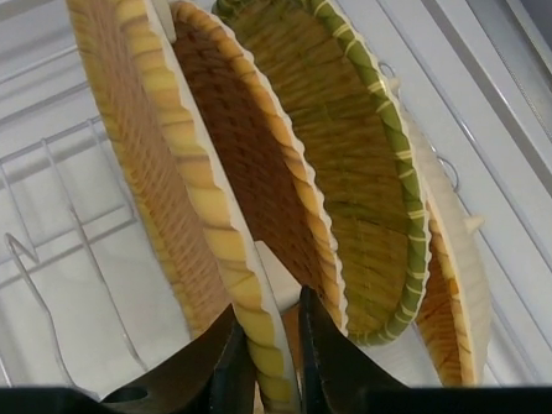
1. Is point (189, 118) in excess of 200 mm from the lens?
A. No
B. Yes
A. No
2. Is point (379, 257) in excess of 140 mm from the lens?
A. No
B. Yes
B. Yes
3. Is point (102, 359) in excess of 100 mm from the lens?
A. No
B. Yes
B. Yes
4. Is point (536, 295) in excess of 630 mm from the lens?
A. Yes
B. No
B. No
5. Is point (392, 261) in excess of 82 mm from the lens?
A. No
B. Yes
B. Yes
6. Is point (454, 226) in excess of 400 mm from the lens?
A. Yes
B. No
B. No
